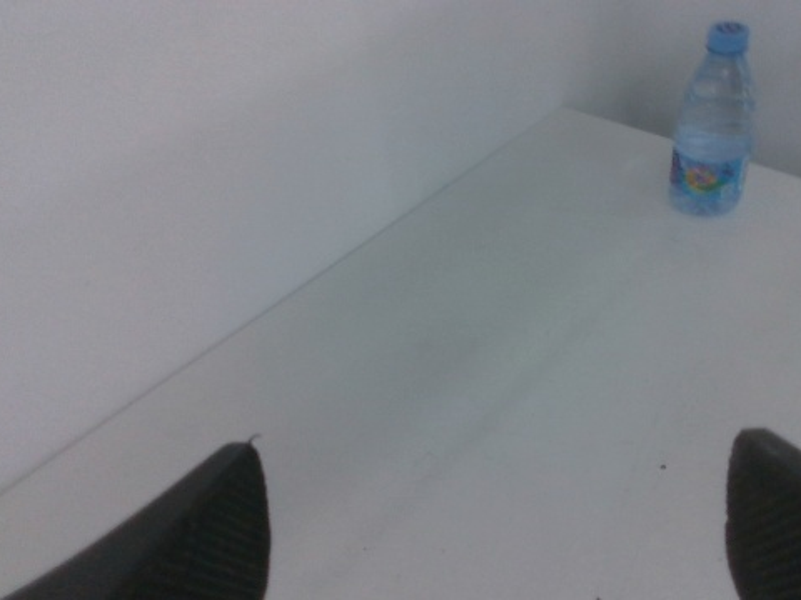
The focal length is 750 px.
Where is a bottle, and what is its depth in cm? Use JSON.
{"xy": [715, 134], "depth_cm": 61.8}
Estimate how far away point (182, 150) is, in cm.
53.3
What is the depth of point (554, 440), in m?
0.547
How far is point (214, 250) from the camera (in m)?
0.584
